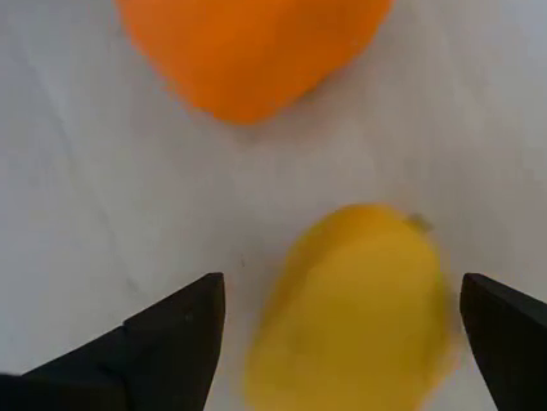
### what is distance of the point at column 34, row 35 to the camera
From the lens, the point at column 34, row 35 is about 16.7 cm away.

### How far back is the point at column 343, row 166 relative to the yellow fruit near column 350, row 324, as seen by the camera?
The distance from the camera to the point at column 343, row 166 exceeds that to the yellow fruit near column 350, row 324 by 5.2 cm.

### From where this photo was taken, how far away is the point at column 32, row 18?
From where the picture was taken, the point at column 32, row 18 is about 16.7 cm away.

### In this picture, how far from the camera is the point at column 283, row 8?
The estimated depth of the point at column 283, row 8 from the camera is 10.1 cm.

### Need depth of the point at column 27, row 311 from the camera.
Seen from the camera, the point at column 27, row 311 lies at a depth of 16.1 cm.

